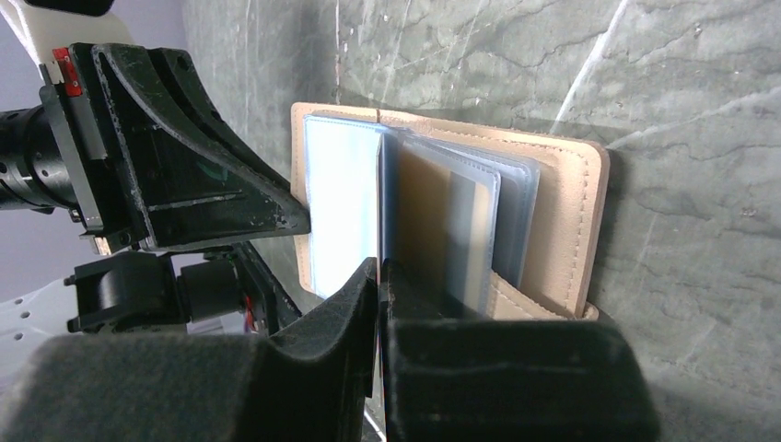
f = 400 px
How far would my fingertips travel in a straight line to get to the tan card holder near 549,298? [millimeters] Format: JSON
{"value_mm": 63}
